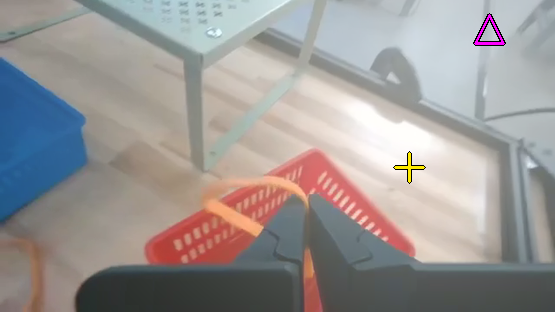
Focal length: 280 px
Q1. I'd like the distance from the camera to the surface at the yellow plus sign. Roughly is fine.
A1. 0.3m

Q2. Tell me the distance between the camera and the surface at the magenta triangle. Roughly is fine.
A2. 2.8m

